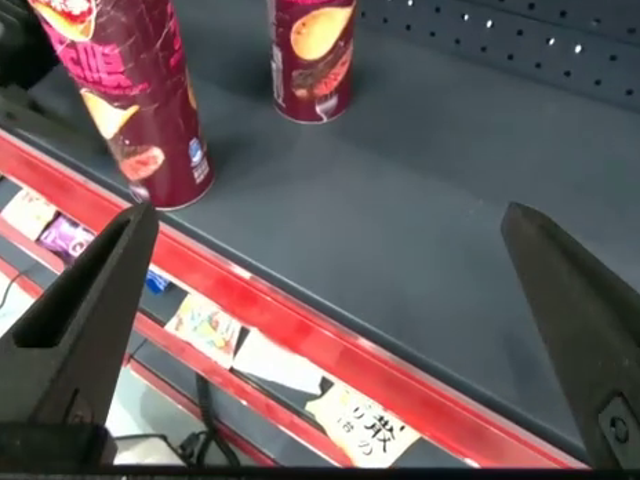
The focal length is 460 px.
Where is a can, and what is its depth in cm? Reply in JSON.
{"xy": [116, 39], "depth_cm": 21.8}
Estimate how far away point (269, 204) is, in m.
0.33
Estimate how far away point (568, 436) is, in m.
0.23
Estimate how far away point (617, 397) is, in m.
0.08
